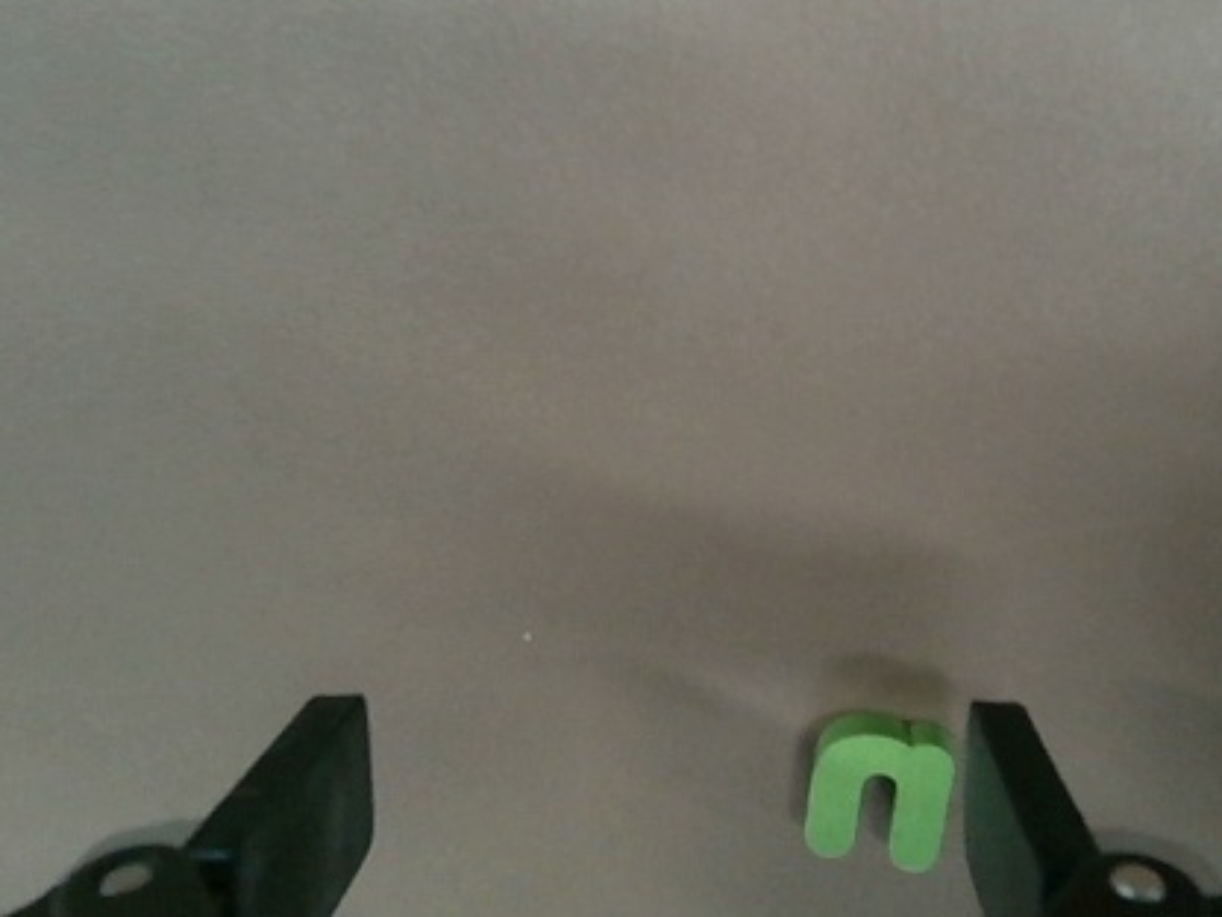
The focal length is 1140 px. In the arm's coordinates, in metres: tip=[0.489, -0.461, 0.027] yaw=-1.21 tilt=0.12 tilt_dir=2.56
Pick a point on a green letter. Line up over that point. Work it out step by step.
Green letter: at (862, 745)
Going straight down, the gripper lands at: (698, 668)
Error right in the image ≈ 0.029 m
Error up in the image ≈ -0.009 m
Image right, in the arm's axes = (cos(yaw), sin(yaw)) = (cos(-1.21), sin(-1.21)) = (0.353, -0.936)
Image up, in the arm's axes = (-sin(yaw), cos(yaw)) = (0.936, 0.353)
Move = error right * image right + error up * image up = 0.029 * (0.353, -0.936) + (-0.009) * (0.936, 0.353) = (0.002, -0.030) m
New position = tip + move = (0.489, -0.461) + (0.002, -0.030) = (0.491, -0.491) m
Length of the move = sqrt(0.002^2 + (-0.030)^2) = 0.030 m
Already lined up (within 0.02 m)? 0.030 >= 0.02, so no
